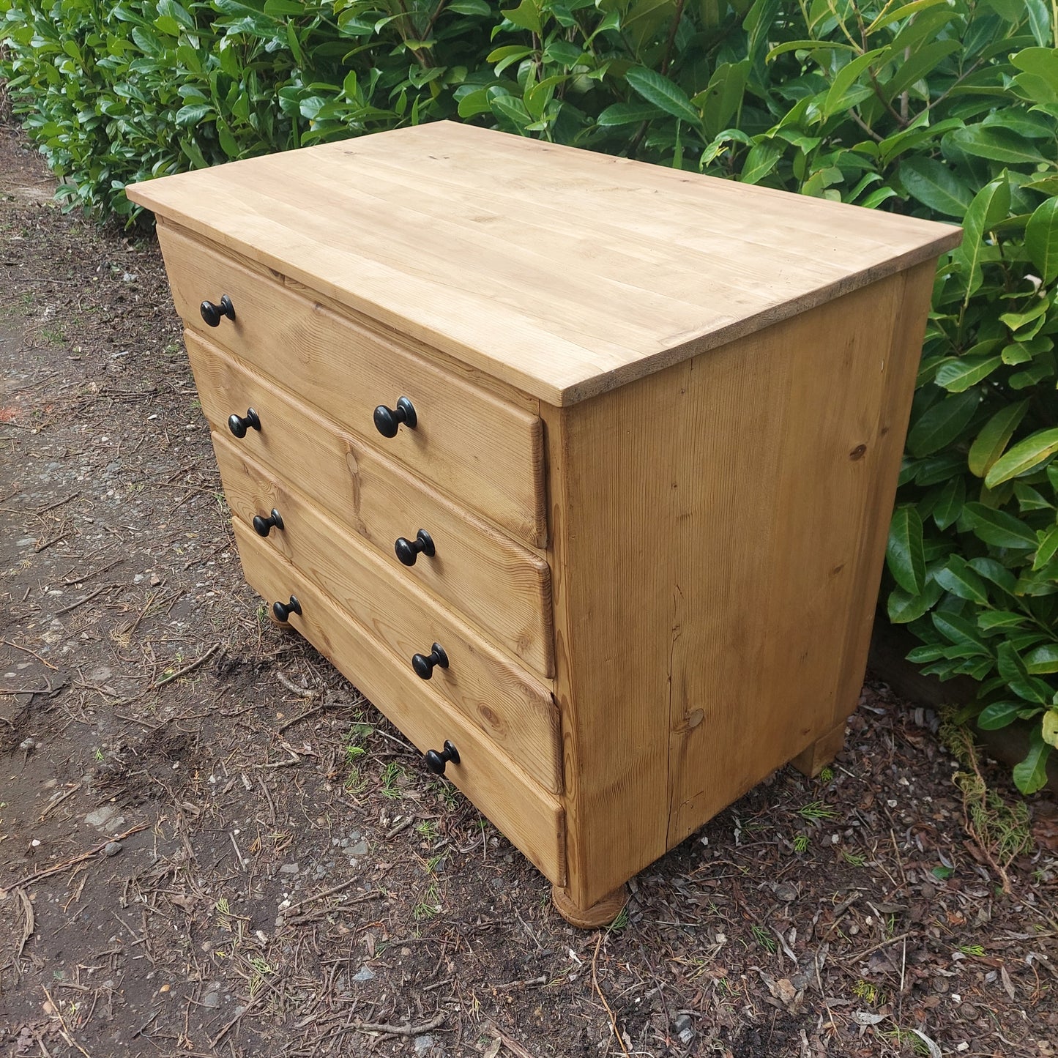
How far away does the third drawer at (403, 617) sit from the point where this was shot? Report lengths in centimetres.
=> About 211 cm.
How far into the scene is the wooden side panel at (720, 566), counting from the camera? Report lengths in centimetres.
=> The depth is 186 cm.
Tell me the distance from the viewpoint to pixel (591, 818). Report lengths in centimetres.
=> I'd say 192 cm.
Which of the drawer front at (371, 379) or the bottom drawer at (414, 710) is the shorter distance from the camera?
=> The drawer front is closest.
